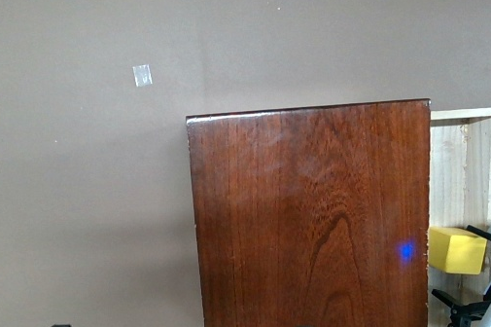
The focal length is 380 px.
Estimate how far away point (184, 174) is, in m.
0.595
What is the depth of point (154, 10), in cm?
55.4
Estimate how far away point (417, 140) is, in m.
0.395
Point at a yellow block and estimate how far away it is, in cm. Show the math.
Pixel: (456, 249)
Opposite edges: (455, 273), (458, 229)
Span in pixels = √((458 - 455)² + (273 - 229)²) = 44 px
Actual span ≈ 5.4 cm
Depth = focal length · actual span / span in pixels = 380 · 5.4 / 44 = 46.6 cm
